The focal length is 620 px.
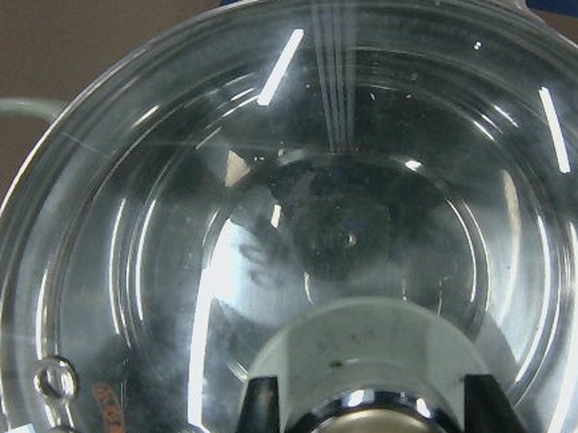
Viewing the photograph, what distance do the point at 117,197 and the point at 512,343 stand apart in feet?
0.478

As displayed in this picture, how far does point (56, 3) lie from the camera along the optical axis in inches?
12.34

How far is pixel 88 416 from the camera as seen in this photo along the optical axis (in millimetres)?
206

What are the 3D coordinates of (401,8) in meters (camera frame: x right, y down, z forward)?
(0.033, -0.062, 0.178)

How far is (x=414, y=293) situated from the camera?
0.220m

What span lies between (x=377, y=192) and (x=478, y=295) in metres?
0.053

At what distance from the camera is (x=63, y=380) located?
0.203 m

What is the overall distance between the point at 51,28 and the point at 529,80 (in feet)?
0.795

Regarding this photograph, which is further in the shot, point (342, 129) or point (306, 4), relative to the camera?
point (342, 129)

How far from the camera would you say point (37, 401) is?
20.2cm

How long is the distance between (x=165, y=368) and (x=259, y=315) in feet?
0.122

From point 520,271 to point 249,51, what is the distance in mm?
120

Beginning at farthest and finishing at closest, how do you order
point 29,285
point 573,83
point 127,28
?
point 127,28, point 29,285, point 573,83

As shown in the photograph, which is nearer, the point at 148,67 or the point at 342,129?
the point at 148,67

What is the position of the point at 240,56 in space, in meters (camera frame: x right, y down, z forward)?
(-0.015, -0.049, 0.188)

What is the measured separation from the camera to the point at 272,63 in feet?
0.626

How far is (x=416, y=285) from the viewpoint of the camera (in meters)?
0.220

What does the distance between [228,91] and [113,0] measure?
0.152 meters

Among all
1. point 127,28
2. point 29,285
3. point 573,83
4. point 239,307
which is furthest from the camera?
point 127,28

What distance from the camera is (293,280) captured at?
217 mm

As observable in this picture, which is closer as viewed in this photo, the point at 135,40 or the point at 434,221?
the point at 434,221

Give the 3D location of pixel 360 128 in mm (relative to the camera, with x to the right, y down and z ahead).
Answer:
(24, -30, 206)

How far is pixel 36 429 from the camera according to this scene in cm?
20.1
